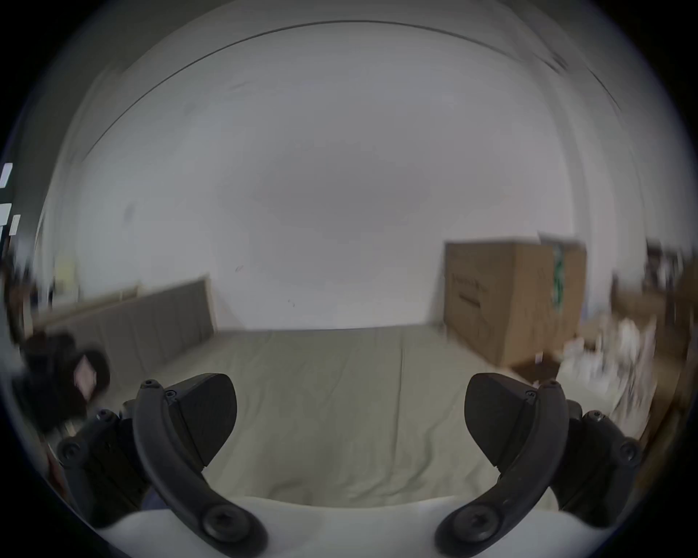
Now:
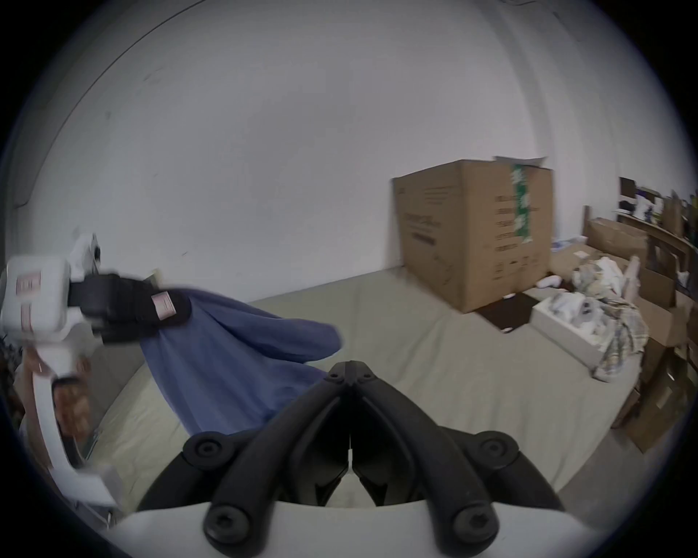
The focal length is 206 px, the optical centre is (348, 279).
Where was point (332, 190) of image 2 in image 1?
[391, 243]
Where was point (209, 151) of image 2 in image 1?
[281, 183]
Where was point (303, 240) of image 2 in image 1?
[357, 285]
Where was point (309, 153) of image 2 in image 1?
[375, 205]
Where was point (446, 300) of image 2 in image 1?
[483, 358]
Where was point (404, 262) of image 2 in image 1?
[444, 319]
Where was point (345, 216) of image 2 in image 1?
[399, 269]
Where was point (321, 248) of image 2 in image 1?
[372, 295]
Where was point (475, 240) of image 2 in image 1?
[517, 307]
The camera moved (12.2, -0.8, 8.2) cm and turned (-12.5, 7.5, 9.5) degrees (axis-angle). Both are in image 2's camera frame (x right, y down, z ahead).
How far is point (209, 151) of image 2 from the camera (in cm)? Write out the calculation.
Match in image 1: (281, 183)
Lens distortion: too large to triangulate
Depth ≈ 80.7 cm
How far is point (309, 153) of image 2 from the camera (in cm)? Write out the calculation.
Match in image 1: (375, 205)
Lens distortion: too large to triangulate
Depth ≈ 91.6 cm
